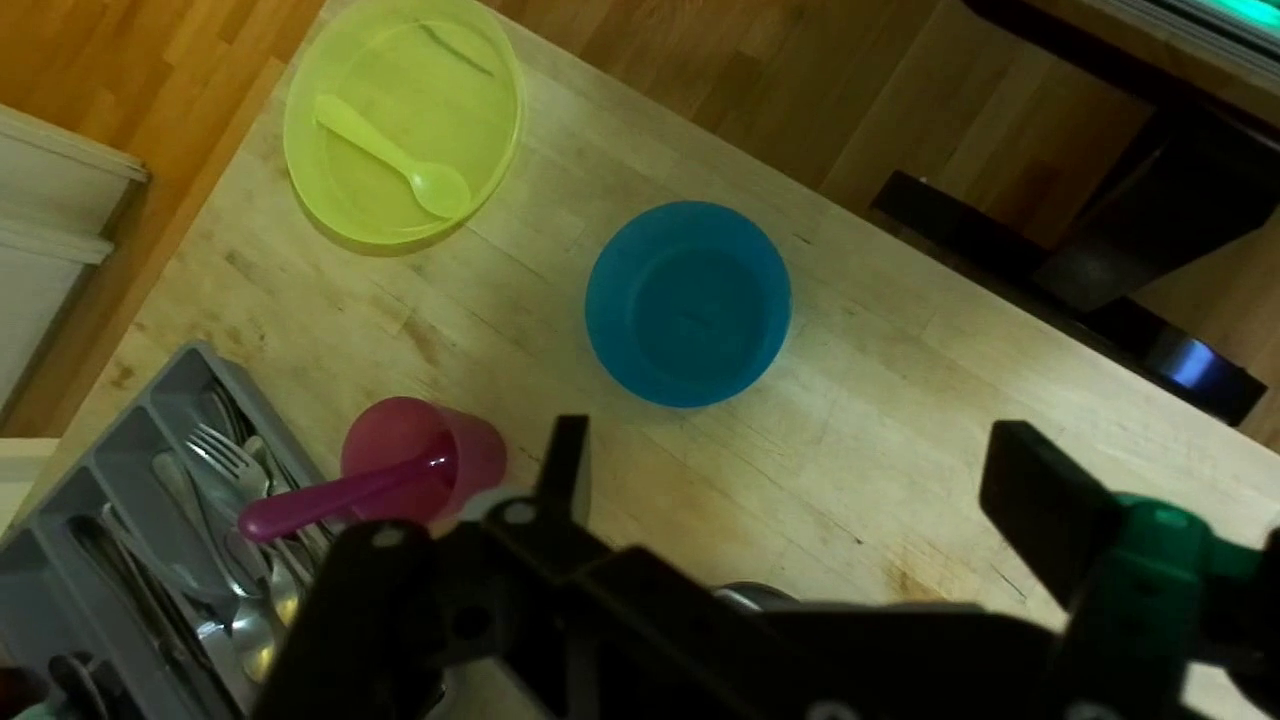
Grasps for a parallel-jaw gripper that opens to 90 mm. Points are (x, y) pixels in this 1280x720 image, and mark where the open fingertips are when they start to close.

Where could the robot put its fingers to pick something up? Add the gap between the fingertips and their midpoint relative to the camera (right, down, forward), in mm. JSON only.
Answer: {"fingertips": [[728, 266], [766, 219]], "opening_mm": 36, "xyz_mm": [61, -72, 440]}

